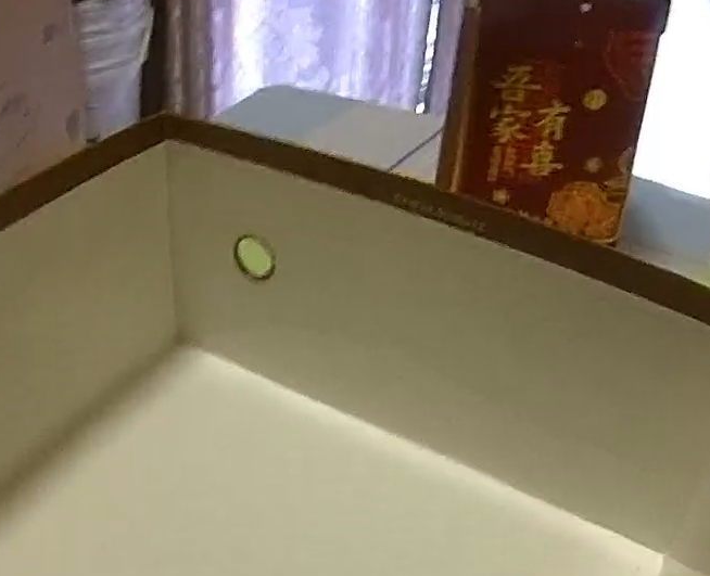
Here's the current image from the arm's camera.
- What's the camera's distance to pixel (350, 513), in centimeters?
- 30.6 centimeters
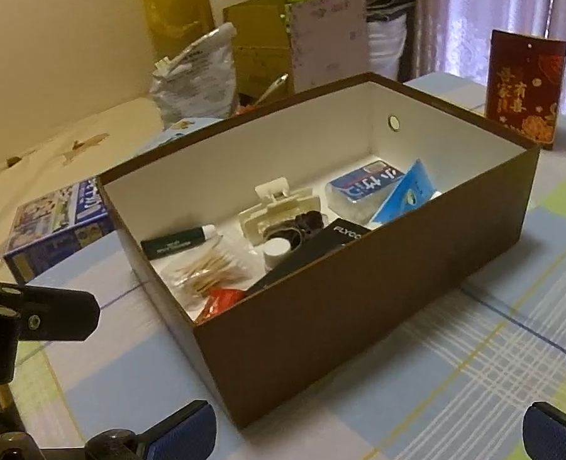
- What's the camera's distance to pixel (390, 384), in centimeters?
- 33.8 centimeters
